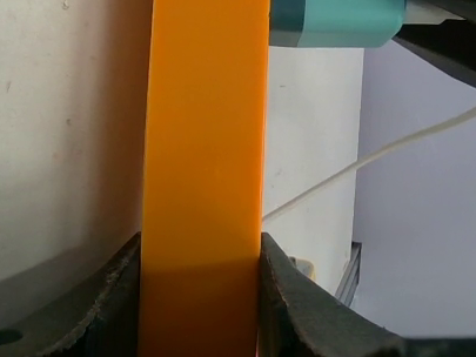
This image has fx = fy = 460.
Could you check if the orange socket strip is to the left or right of the teal plug in this image?

left

Moving forward 2.4 centimetres, would the gripper's fingertips go farther than the teal plug? Write 1 for yes and 0 for no.

0

